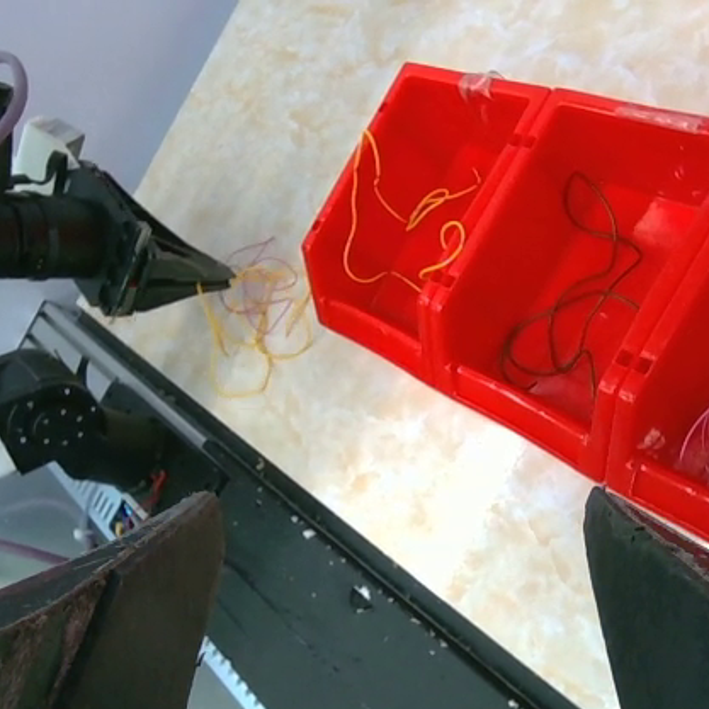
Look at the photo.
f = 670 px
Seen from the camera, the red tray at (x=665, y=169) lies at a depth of 35.7 cm.
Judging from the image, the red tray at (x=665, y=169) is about 17.7 cm long.
